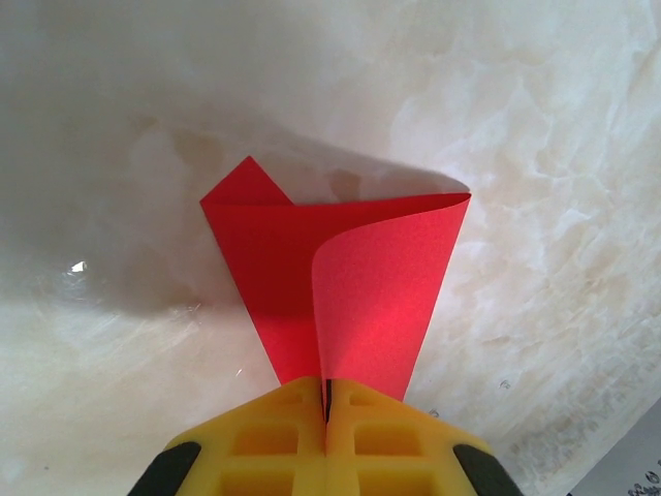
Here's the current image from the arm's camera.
How far must the arm move sideways so the gripper is aligned with the paper seen at (356, 279)?
Answer: For the paper seen at (356, 279): 0.8 centimeters right.
What's the approach-axis offset to the paper seen at (356, 279) from the fingertips?
Answer: It's 3.0 centimeters.
Determine the vertical component, in the gripper camera image, of the paper seen at (356, 279)'s offset from the gripper's pointing line.
Answer: It's 1.5 centimeters up.
